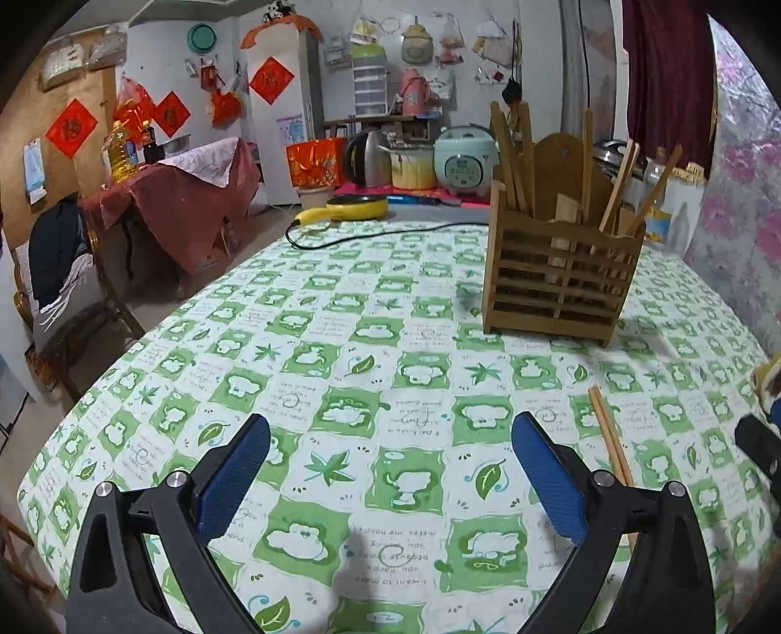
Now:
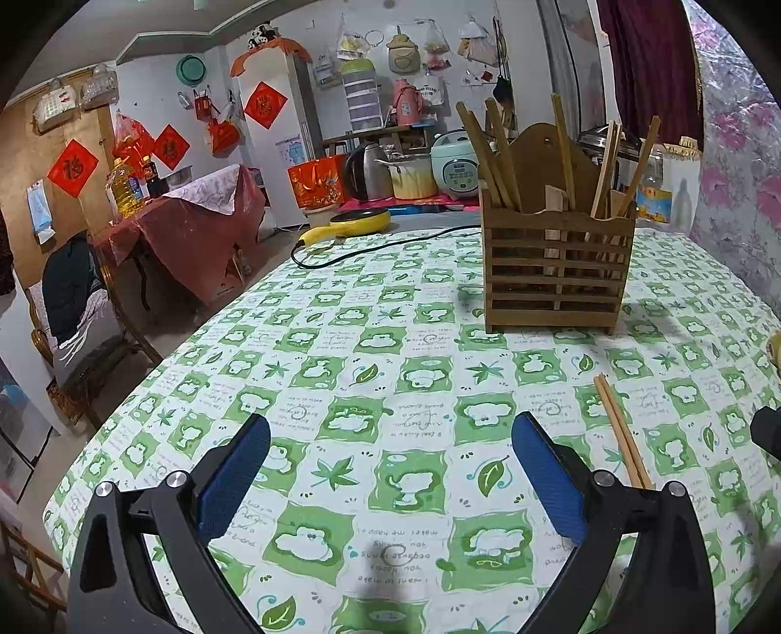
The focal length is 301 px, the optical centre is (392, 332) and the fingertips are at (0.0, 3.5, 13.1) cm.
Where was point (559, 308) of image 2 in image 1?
[558, 316]
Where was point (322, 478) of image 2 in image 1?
[316, 472]
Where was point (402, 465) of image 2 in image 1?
[400, 463]
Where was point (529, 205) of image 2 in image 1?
[541, 211]
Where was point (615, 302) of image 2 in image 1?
[613, 316]
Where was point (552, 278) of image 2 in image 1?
[556, 287]
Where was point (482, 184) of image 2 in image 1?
[500, 186]
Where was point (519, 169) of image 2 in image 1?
[537, 175]
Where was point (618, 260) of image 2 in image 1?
[620, 277]
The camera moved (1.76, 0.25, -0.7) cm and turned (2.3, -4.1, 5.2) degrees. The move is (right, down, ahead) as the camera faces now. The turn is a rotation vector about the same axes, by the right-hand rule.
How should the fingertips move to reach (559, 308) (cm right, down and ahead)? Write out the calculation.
In image 1: (558, 316)
Lens distortion: large, but it has little effect on this depth
Without the rotation = (558, 316) rotated by (-2.3, 4.1, -5.2) degrees = (585, 311)
Parallax in x = 585 - 559 = 26 px
Pixels from centre = 585 - 392 = 193 px
Depth = (focal length * move right - pixels from centre * move ahead) / parallax = (301 * 1.76 - 193 * (-0.7)) / 26 = (529.76 - (-135.1)) / 26 = 664.86 / 26 = 25.6 cm
Right of the camera ≈ 16.0 cm
Down from the camera ≈ -2.3 cm
From the fingertips = (right, down, depth) - fingertips = (16.0, -2.3, 25.6) - (0.0, 3.5, 13.1) = (16.0, -5.8, 12.5) cm
Between the fingers? no
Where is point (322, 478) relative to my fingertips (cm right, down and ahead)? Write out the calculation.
In image 1: (316, 472)
Lens distortion: large, but it has little effect on this depth
Without the rotation = (316, 472) rotated by (-2.3, 4.1, -5.2) degrees = (351, 490)
Parallax in x = 351 - 322 = 29 px
Pixels from centre = 351 - 392 = -41 px
Depth = (focal length * move right - pixels from centre * move ahead) / parallax = (301 * 1.76 - (-41) * (-0.7)) / 29 = (529.76 - 28.7) / 29 = 501.06 / 29 = 17.3 cm
Right of the camera ≈ -4.4 cm
Down from the camera ≈ 9.3 cm
From the fingertips = (right, down, depth) - fingertips = (-4.4, 9.3, 17.3) - (0.0, 3.5, 13.1) = (-4.4, 5.8, 4.2) cm
Between the fingers? no
